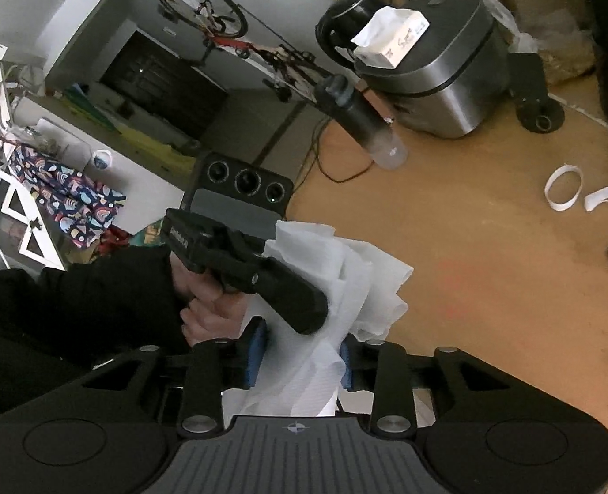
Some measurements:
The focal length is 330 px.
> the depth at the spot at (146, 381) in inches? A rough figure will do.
3
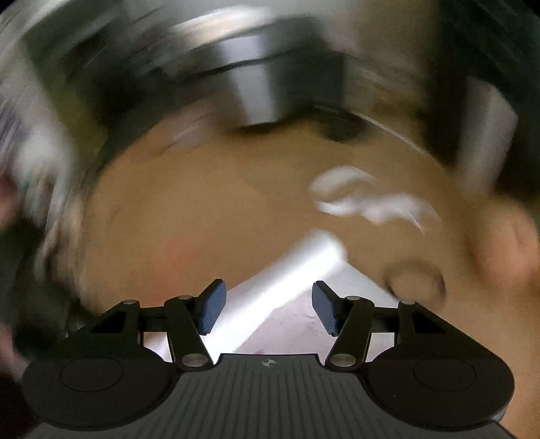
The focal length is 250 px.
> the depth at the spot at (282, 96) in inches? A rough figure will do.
16
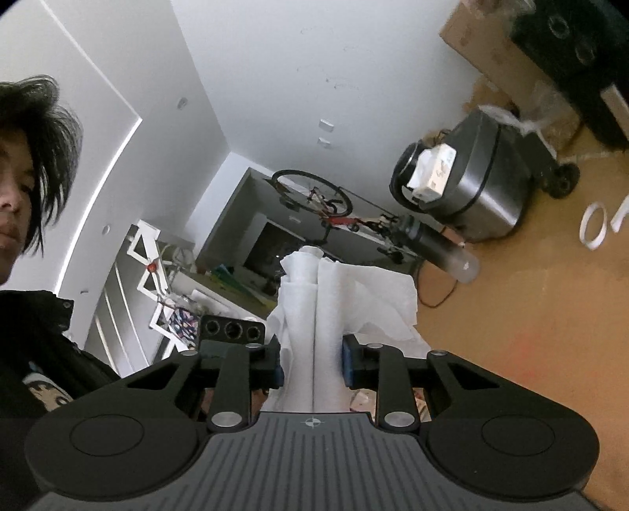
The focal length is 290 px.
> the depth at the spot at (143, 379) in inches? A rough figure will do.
3
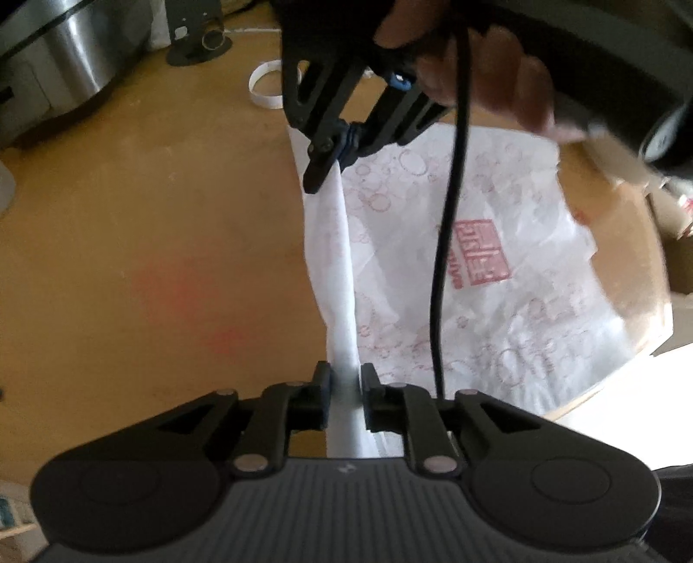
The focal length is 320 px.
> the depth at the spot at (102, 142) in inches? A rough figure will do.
9
